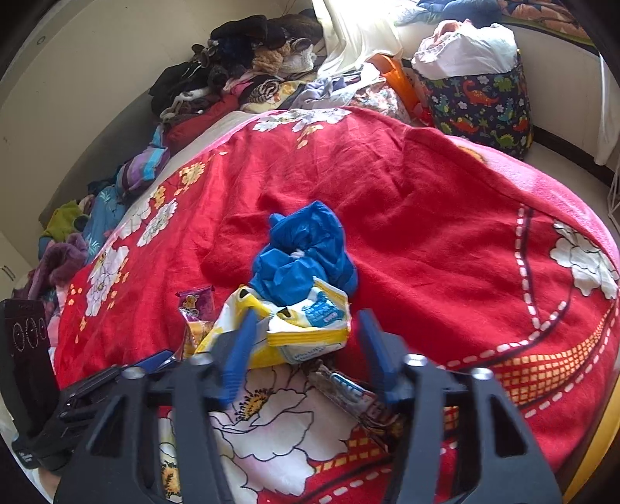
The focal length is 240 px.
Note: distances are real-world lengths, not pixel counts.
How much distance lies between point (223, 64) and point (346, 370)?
1.686 m

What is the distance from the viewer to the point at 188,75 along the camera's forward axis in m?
1.107

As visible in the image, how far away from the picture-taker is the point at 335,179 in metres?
0.198

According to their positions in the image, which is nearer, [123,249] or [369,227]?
[369,227]

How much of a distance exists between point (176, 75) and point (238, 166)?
1579mm

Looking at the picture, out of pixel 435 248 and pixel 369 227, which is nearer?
pixel 435 248

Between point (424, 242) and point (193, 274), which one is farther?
point (193, 274)

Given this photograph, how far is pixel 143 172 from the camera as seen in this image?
87.2 cm

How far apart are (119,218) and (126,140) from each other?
1107 mm

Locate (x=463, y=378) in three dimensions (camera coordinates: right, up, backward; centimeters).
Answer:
(5.6, -4.5, -6.4)

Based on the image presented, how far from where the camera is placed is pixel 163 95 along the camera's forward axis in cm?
112.5

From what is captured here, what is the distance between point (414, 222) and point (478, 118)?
3.021 ft

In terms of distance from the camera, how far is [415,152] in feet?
0.520

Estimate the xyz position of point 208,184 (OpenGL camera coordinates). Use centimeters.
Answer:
(-14.5, 10.1, -31.2)

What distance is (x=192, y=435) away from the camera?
4.1cm

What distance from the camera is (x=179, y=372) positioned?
0.063 m

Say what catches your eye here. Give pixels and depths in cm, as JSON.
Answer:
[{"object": "yellow packet", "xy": [298, 330], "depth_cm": 10.6}]

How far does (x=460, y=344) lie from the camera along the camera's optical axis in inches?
3.66
